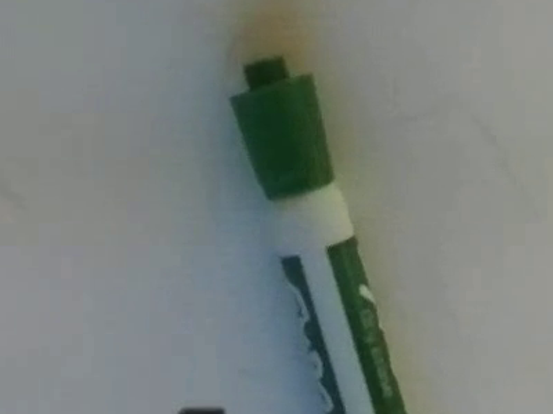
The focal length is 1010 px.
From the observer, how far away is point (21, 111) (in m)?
0.230

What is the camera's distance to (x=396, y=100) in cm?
22.8

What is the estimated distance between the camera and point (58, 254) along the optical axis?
233 mm

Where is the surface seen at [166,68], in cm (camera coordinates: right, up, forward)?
(-2.4, 3.0, 22.8)

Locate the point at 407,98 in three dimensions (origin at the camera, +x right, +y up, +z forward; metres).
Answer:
(0.029, 0.024, 0.228)

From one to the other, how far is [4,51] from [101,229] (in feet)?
0.144

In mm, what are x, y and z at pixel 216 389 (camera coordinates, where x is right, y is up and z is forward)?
(-14, -43, 236)

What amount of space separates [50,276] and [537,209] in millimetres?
112

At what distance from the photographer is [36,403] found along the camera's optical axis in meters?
0.237

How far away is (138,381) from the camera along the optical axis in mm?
236

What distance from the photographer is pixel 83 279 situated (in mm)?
233

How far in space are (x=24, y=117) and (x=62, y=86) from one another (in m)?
0.011

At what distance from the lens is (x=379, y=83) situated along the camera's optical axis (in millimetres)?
228

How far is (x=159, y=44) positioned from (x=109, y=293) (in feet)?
0.187

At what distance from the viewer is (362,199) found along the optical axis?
231 millimetres

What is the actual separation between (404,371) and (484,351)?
0.019m

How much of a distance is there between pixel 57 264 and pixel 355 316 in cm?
7.0

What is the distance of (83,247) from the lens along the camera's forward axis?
233mm
